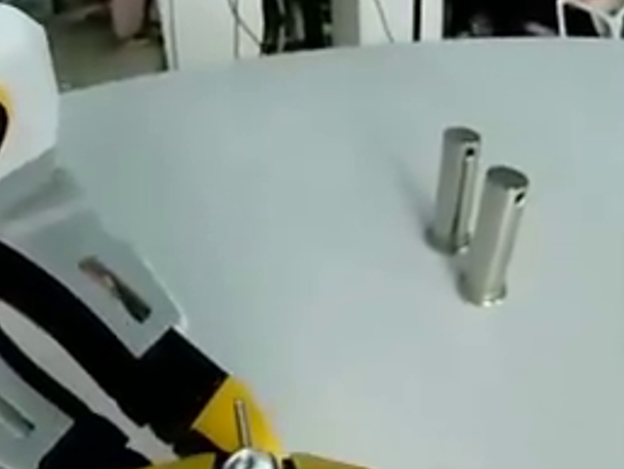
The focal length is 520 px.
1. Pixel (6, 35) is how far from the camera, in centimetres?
9 cm.
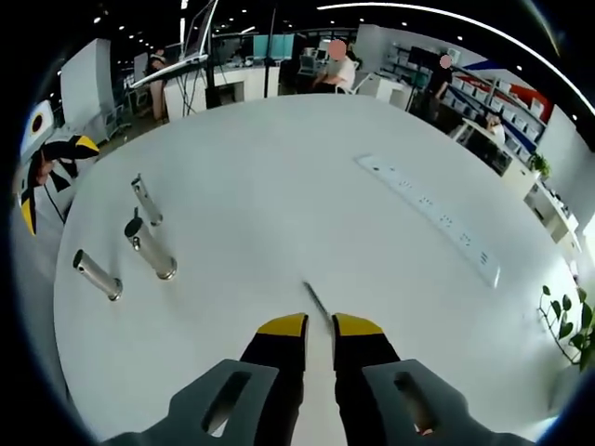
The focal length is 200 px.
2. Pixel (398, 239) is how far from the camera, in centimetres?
21 cm.
